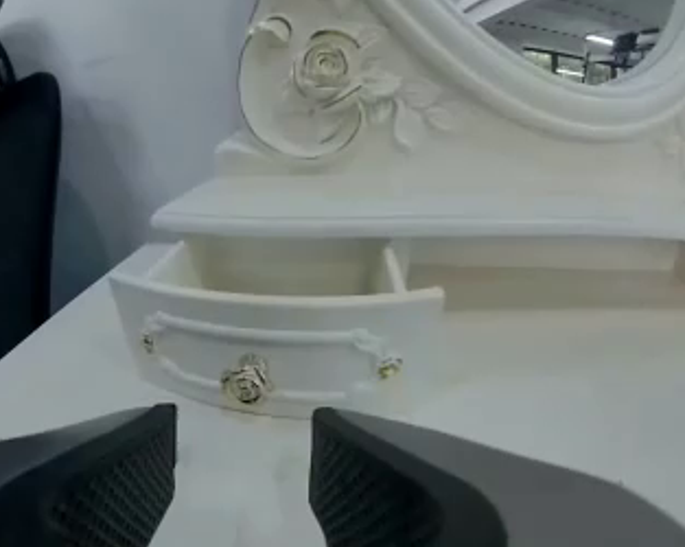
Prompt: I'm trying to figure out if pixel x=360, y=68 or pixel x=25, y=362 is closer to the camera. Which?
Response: pixel x=25, y=362

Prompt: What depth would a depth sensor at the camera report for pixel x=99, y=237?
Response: around 42.8 centimeters

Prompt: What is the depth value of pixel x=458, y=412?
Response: around 19.0 centimeters

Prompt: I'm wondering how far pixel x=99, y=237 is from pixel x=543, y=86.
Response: around 59.8 centimeters

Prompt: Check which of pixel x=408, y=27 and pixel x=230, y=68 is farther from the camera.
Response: pixel x=230, y=68

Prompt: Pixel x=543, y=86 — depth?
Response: around 25.9 centimeters

